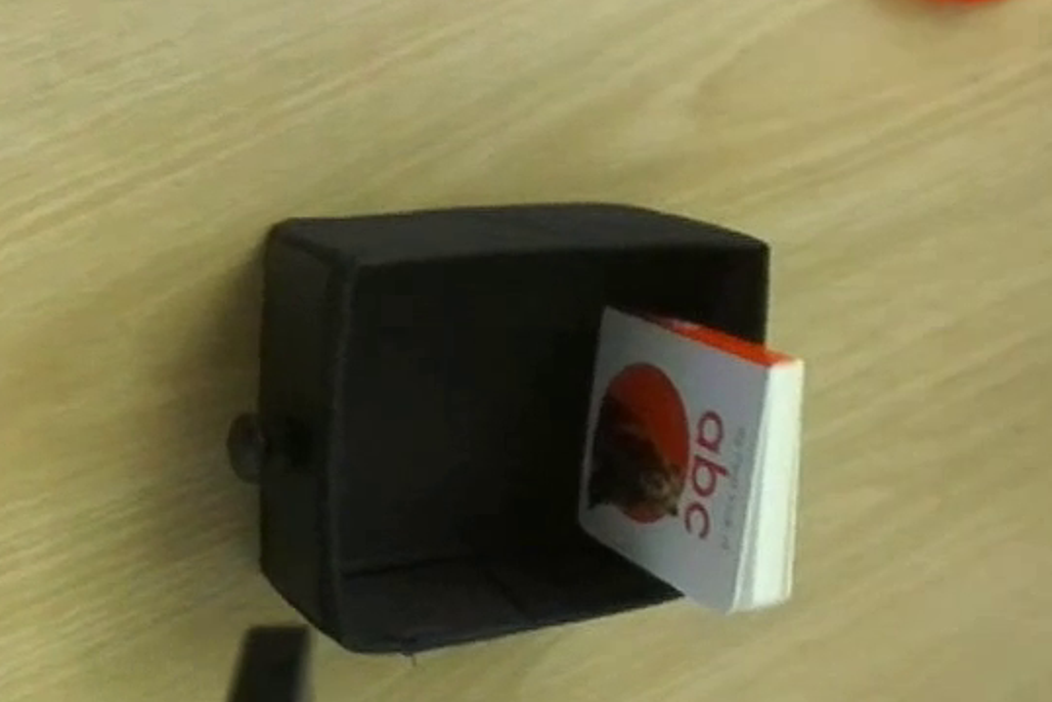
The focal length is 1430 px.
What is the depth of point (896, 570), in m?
0.688
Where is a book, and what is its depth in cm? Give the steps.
Position in the image: (689, 460)
Opposite edges: (679, 594), (708, 328)
Size in the image = sqrt((708 - 679)**2 + (594 - 328)**2) = 268 px
True size ~ 9.9 cm
Distance = focal length * true size / size in the image = 1430 * 9.9 / 268 = 52.8 cm
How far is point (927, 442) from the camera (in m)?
0.666
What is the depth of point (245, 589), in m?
0.534
